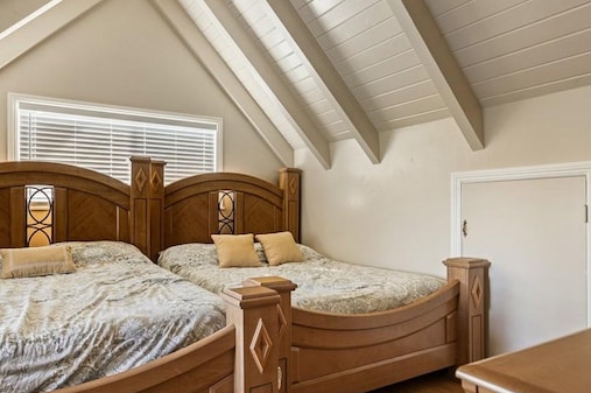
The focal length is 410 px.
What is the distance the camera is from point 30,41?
314 cm

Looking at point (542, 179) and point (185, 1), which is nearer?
point (542, 179)

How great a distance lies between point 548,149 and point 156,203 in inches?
113

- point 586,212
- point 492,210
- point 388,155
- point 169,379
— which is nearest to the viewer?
point 169,379

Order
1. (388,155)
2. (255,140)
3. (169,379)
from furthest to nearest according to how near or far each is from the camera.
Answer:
1. (255,140)
2. (388,155)
3. (169,379)

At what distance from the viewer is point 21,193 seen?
3.03m

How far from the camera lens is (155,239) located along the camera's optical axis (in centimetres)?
349

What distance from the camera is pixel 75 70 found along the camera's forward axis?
3.39 m

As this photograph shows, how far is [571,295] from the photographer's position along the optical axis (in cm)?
237

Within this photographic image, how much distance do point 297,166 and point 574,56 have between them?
8.83 feet

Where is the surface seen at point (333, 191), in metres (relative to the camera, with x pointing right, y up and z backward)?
(0.37, 0.04, -4.04)

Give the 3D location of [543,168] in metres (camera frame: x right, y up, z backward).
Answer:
(1.45, 0.16, -2.48)

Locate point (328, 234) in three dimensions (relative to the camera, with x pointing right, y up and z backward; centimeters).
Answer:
(32, -38, -408)

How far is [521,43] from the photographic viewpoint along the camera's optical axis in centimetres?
237

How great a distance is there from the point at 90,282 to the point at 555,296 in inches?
106

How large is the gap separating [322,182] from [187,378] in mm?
2847

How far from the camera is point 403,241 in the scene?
10.9 ft

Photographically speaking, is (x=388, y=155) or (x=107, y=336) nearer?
(x=107, y=336)

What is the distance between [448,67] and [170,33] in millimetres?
2540

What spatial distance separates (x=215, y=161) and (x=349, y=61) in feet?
5.41

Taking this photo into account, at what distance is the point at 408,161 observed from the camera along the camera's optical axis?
10.9 ft

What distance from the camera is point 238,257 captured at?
330cm

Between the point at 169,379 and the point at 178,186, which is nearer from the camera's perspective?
the point at 169,379
